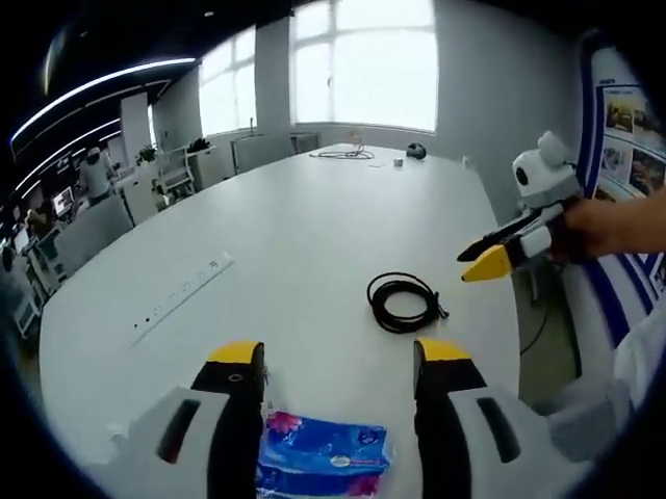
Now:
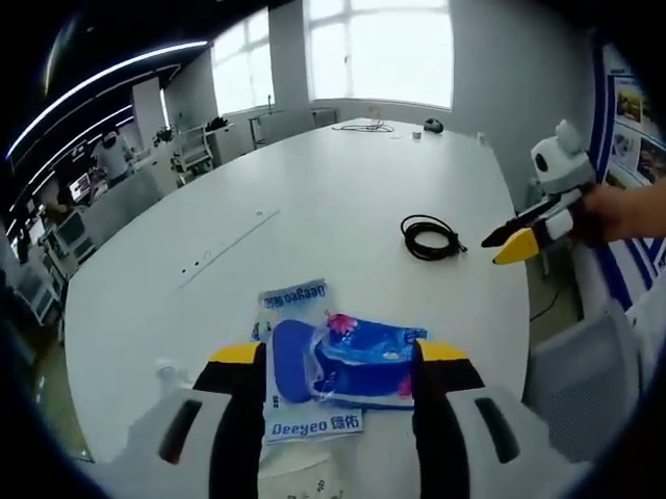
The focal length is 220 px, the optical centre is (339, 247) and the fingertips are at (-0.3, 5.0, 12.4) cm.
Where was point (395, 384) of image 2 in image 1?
[345, 486]
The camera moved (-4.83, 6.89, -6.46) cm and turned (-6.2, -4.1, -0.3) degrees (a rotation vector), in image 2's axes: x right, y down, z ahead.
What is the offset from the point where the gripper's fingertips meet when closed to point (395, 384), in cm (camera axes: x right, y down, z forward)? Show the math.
Same point in image 1: (345, 486)
Lens distortion: too large to triangulate
Depth ≈ 19.8 cm
Right of the camera ≈ 6.1 cm
Down from the camera ≈ 14.8 cm
Offset = (right, down, depth) - fingertips = (6.1, 14.8, 19.8) - (-0.3, 5.0, 12.4) = (6.4, 9.8, 7.4) cm
Between the fingers? no
